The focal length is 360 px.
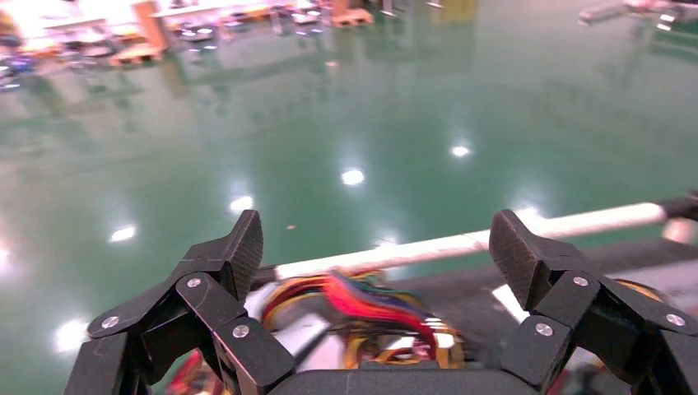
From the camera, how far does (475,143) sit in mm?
2242

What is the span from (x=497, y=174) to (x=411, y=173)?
468mm

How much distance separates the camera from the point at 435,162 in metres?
2.13

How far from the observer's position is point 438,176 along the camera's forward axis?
6.619 feet

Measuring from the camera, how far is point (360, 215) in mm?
1832

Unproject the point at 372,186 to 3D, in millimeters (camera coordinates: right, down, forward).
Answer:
(117, -84, 2007)

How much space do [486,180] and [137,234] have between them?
192.0cm

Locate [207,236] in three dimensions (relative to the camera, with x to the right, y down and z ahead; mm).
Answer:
(-752, 183, 1865)

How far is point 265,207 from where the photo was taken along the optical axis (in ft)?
6.45

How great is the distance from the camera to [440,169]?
6.766ft

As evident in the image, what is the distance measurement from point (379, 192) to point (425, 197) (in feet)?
0.82

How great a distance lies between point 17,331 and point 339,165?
171.9 cm

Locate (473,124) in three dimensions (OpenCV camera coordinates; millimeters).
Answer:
(828, -521, 2430)

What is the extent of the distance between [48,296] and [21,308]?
4.28 inches

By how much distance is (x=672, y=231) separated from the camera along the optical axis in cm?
50.6

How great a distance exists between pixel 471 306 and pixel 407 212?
136.1cm

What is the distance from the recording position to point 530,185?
73.65 inches

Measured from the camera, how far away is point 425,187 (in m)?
1.96
